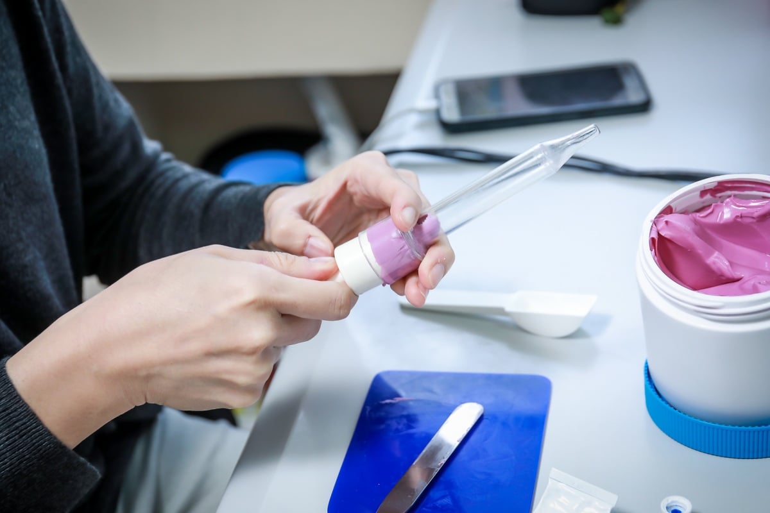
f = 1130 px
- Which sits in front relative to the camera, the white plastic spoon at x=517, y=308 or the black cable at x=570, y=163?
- Pretty sure it's the white plastic spoon.
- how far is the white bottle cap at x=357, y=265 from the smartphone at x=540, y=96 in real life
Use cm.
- Straight line: 27.7 centimeters.
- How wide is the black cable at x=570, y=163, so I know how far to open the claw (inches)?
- The black cable at x=570, y=163: about 0.2 inches.
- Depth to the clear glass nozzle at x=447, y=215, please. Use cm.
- The clear glass nozzle at x=447, y=215 sits about 59.8 centimeters away.
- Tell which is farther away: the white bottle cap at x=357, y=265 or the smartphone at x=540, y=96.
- Farther: the smartphone
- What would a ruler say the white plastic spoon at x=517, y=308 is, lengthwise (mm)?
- Approximately 100 millimeters.
